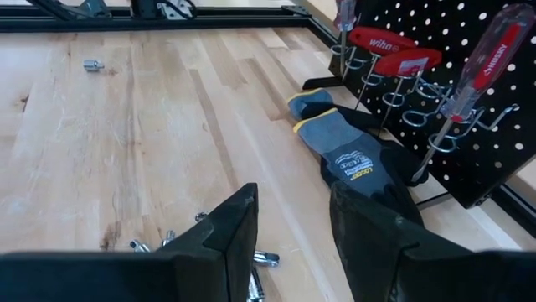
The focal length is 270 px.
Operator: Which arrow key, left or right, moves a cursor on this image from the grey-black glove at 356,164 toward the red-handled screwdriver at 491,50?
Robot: right
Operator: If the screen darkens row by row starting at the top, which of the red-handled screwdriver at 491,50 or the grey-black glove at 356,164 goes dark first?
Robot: the red-handled screwdriver
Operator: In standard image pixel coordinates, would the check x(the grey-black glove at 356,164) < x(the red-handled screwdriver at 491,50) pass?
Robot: yes
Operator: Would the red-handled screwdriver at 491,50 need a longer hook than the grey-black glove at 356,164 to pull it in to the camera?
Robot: no
